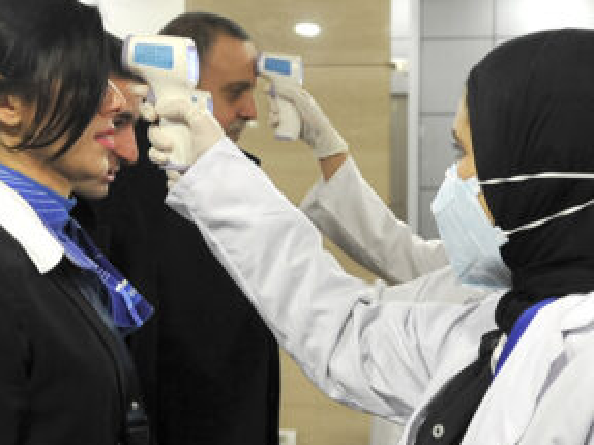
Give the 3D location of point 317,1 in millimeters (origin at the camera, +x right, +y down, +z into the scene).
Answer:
(91, -985, 6074)

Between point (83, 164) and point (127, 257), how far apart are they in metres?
0.41

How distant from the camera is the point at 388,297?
77.7 inches

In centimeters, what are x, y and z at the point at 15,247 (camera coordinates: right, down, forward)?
(-31, 3, 147)

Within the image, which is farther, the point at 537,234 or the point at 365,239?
the point at 365,239

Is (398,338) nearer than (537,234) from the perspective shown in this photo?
No

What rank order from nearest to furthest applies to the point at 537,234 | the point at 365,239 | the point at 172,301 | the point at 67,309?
the point at 537,234 < the point at 67,309 < the point at 172,301 < the point at 365,239

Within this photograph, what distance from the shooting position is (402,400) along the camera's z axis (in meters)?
1.58

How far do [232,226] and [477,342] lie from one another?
1.04ft

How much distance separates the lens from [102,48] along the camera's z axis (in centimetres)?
158

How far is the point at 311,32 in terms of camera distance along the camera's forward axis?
20.0 feet

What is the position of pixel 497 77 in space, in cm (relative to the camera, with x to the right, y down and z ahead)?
(18, -13, 126)

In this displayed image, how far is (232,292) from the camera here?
2029 mm

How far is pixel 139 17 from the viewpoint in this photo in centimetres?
982

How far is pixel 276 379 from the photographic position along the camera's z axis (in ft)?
6.91

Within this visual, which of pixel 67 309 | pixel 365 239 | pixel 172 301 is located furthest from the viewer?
pixel 365 239

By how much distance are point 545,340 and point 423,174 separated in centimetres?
1000

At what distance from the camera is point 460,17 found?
11.0 m

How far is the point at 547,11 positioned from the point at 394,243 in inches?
346

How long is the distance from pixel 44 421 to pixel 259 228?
340 millimetres

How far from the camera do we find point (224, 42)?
2.30 m

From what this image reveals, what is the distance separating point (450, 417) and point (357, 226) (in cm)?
112
